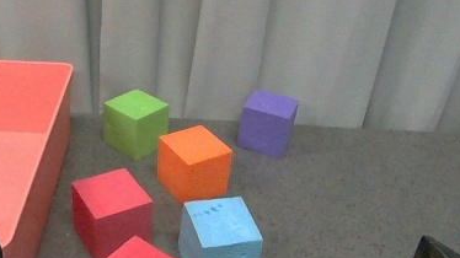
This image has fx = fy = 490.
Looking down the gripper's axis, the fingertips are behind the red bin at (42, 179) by 315 mm.
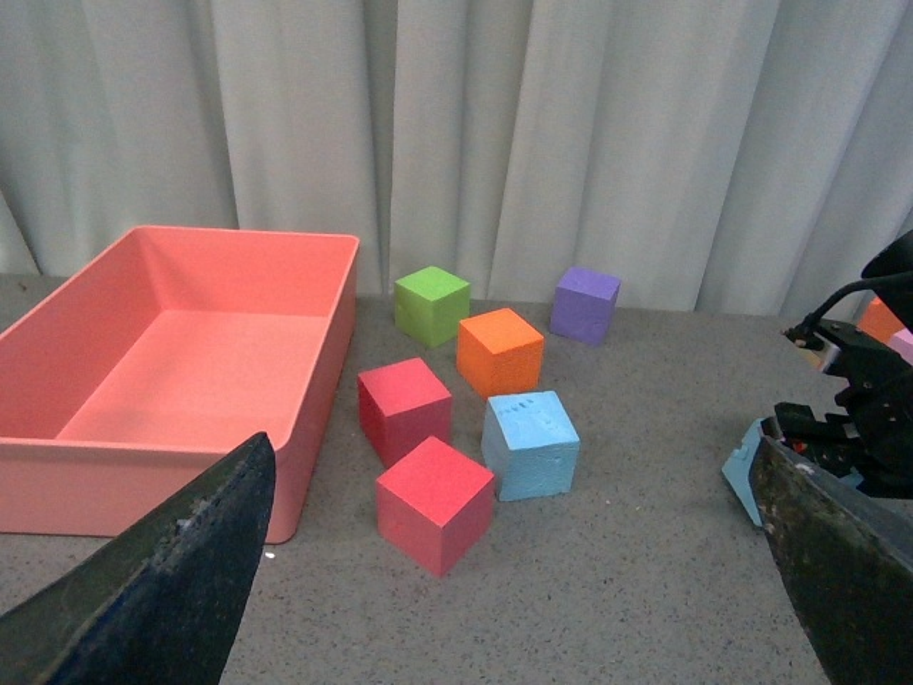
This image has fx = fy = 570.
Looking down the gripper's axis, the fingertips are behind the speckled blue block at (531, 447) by 249 mm.
